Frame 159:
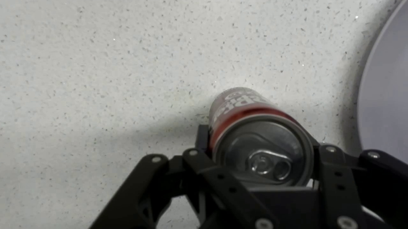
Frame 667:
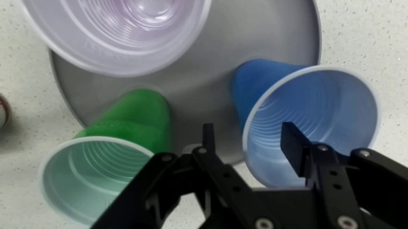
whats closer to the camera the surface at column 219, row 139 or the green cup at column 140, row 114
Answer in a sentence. In the comparison between the surface at column 219, row 139 and the green cup at column 140, row 114, the closer to the camera is the green cup at column 140, row 114.
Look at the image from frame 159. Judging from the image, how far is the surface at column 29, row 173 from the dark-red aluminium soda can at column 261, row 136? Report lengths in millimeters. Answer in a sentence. The estimated distance from the dark-red aluminium soda can at column 261, row 136 to the surface at column 29, row 173 is 281 mm.
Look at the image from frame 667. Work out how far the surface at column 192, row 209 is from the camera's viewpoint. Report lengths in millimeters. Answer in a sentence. The range from the camera to the surface at column 192, row 209 is 342 mm.
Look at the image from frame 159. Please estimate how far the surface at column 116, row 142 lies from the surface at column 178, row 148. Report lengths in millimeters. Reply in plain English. Straight-line distance, the surface at column 116, row 142 to the surface at column 178, row 148: 68 mm.
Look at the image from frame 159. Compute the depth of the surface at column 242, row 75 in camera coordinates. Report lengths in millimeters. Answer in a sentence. In camera coordinates, the surface at column 242, row 75 has a depth of 216 mm.
